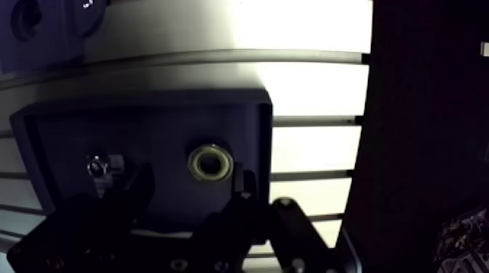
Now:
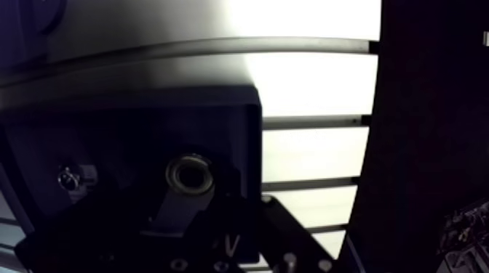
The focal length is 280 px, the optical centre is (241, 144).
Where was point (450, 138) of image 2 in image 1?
[448, 146]
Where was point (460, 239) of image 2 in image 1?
[457, 247]
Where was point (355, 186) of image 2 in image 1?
[350, 179]
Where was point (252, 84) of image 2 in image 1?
[264, 88]
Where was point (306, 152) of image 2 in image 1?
[307, 147]
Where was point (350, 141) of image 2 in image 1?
[344, 138]
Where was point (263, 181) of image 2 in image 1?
[272, 172]
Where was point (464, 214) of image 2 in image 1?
[461, 221]
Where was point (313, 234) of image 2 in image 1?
[314, 224]
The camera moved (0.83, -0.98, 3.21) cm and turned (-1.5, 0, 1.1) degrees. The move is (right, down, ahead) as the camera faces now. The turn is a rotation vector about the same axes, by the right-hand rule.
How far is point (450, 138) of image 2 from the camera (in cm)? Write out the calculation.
Match in image 1: (448, 146)
Lens distortion: too large to triangulate
Depth by eye ≈ 124.2 cm
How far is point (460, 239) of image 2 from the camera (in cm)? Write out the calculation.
Match in image 1: (457, 247)
Lens distortion: too large to triangulate
Depth by eye ≈ 142.1 cm
